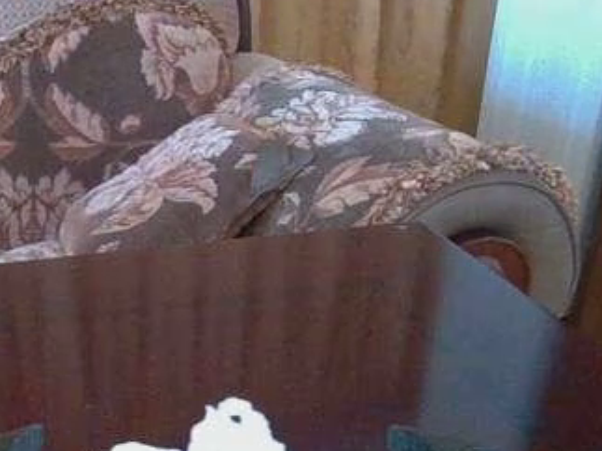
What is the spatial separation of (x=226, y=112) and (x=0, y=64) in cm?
39.6

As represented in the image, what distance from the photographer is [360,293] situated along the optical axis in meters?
0.377

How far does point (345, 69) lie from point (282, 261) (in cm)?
194.0

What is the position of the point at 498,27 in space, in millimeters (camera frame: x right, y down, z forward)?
(493, -502, 1988)

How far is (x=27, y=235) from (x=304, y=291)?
941 mm

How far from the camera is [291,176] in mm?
1009

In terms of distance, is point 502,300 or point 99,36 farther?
point 99,36

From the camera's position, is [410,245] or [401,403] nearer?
[401,403]

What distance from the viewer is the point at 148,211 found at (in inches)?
39.27

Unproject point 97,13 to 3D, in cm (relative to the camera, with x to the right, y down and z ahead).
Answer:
(-34.6, -36.2, 122.8)

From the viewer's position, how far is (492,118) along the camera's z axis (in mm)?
2047

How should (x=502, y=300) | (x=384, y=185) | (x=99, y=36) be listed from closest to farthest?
(x=502, y=300) < (x=384, y=185) < (x=99, y=36)

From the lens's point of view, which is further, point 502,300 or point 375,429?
point 502,300

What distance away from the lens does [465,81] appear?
2.535 m

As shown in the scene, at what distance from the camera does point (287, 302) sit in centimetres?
36.5

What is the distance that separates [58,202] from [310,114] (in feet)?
1.483

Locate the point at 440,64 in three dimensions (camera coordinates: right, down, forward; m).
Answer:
(0.437, -0.514, 2.473)

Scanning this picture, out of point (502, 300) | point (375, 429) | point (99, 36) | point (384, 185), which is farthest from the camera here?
point (99, 36)

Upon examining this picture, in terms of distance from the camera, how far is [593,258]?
1732 millimetres

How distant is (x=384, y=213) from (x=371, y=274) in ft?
1.525

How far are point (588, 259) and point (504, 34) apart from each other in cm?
61.6

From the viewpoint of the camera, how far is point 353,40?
2.259 metres

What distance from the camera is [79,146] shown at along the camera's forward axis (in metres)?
1.230
